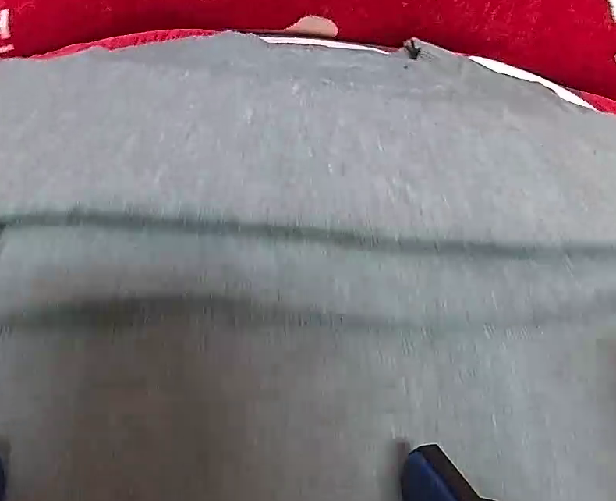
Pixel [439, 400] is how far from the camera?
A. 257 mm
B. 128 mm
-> B. 128 mm
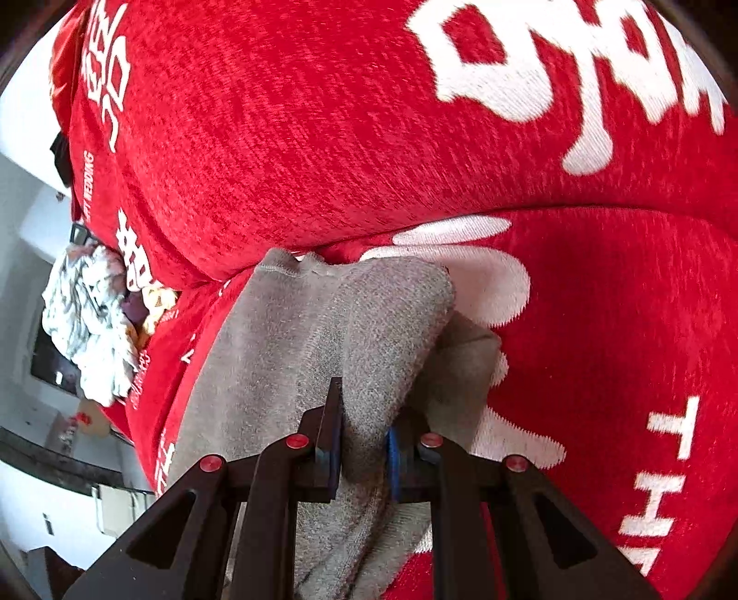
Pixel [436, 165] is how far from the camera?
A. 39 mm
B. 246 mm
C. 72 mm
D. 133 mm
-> D. 133 mm
